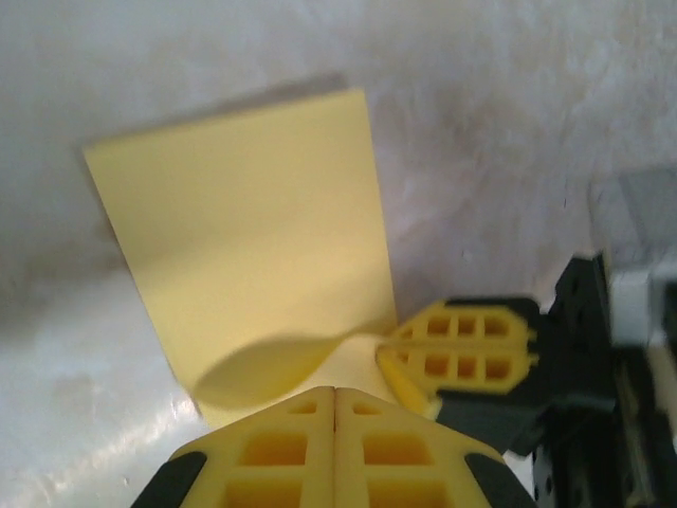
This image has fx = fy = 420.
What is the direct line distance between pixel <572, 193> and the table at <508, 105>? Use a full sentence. The direct distance between pixel <572, 193> and the table at <508, 105> works out to 0.10 meters.
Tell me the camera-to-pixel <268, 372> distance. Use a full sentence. Pixel <268, 372> is at a depth of 0.16 meters.
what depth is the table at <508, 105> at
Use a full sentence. The depth of the table at <508, 105> is 0.24 meters.
